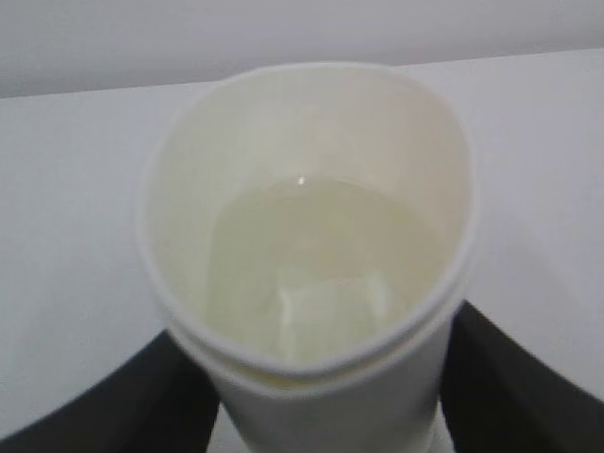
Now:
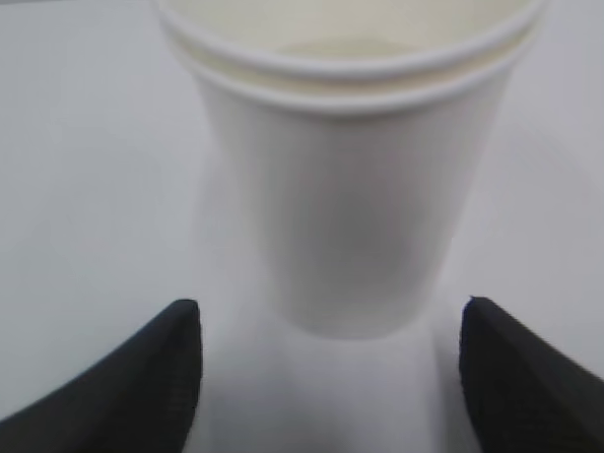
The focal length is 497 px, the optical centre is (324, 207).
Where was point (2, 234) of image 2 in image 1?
out of view
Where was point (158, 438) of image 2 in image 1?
on the gripper
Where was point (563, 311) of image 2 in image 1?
hidden
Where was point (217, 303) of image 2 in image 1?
hidden
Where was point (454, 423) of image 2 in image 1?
out of view
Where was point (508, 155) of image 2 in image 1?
[491, 248]
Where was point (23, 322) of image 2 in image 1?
out of view
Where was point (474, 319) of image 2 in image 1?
on the gripper
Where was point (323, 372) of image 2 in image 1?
out of view
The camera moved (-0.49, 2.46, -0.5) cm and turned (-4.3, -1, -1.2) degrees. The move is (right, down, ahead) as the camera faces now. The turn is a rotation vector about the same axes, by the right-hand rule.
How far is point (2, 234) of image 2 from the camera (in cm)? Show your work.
Match in image 1: out of view, so can't triangulate
Estimated depth ~ 16.3 cm
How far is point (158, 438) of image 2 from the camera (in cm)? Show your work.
Match in image 1: it moves with the camera, so can't triangulate
Estimated depth ~ 9.5 cm
